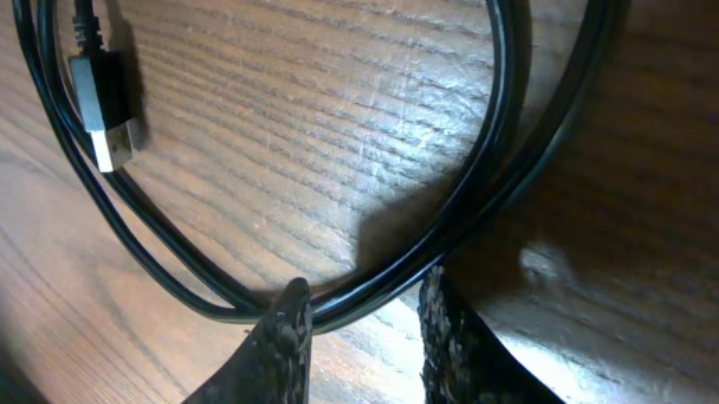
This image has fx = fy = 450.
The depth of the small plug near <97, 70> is 12.4 cm.
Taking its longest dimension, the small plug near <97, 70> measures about 3.4 cm.
